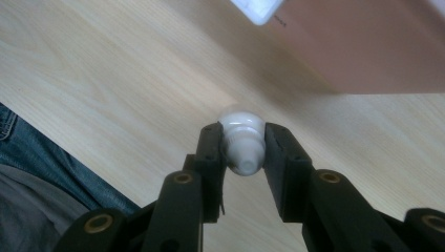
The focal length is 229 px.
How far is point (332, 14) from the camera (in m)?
0.104
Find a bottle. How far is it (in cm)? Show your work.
Location: (242, 122)
Edges: (225, 143), (265, 143)
Apparent size = 265 - 225 = 40 px
Real size ≈ 1.8 cm
Distance = focal length * real size / apparent size = 229 * 1.8 / 40 = 10.3 cm
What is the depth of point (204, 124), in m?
0.202
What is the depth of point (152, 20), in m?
0.193
